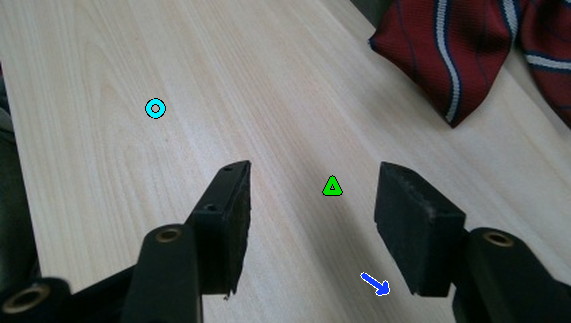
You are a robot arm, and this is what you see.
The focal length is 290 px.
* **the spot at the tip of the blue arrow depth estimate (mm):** 128
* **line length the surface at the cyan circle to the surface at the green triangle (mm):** 115
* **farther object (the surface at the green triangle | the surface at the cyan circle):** surface at the cyan circle
